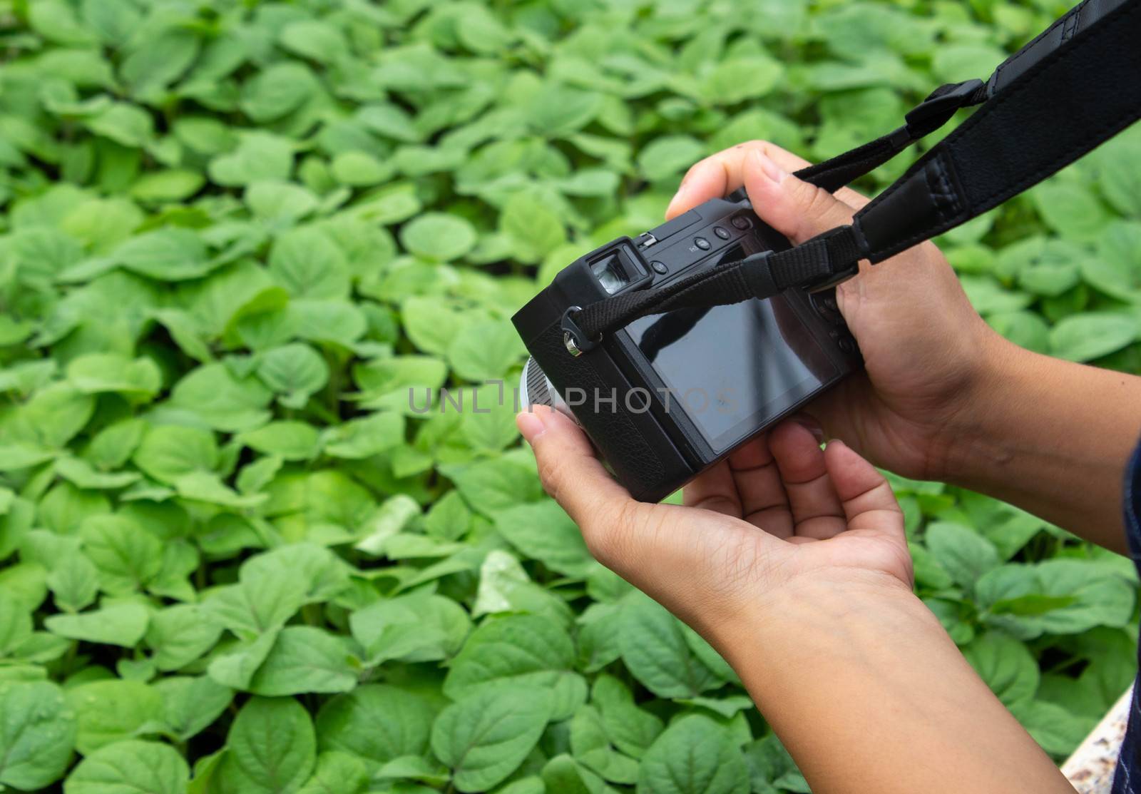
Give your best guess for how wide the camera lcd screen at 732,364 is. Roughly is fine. 6 cm
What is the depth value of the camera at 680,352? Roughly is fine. 45 cm
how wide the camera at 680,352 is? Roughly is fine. 10 cm
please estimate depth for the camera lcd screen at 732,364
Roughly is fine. 46 cm
